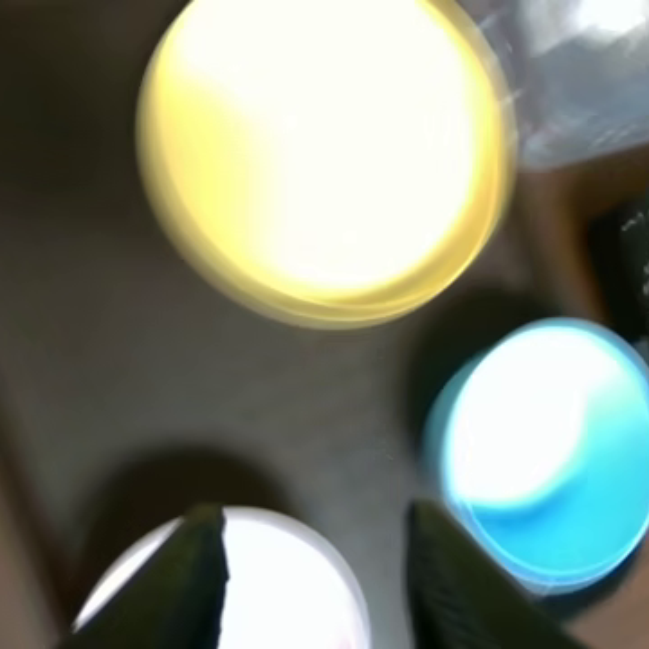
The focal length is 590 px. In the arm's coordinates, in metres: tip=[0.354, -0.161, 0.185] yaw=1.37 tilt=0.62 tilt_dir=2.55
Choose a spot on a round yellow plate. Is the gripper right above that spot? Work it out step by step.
Round yellow plate: at (329, 127)
Going straight down, the gripper lands at: (196, 438)
Offset right in the picture: about 0.064 m
Offset up in the picture: about 0.159 m
Picture right, in the arm's axes = (cos(yaw), sin(yaw)) = (cos(1.37), sin(1.37)) = (0.199, 0.980)
Picture up, in the arm's axes = (-sin(yaw), cos(yaw)) = (-0.980, 0.199)
Move = offset right * picture right + offset up * picture up = 0.064 * (0.199, 0.980) + 0.159 * (-0.980, 0.199) = (-0.143, 0.094) m
Goal = tip + move = (0.354, -0.161) + (-0.143, 0.094) = (0.211, -0.067) m
Distance to move = sqrt((-0.143)^2 + 0.094^2) = 0.171 m
Lined up (within 0.02 m)? 0.171 >= 0.02, so no
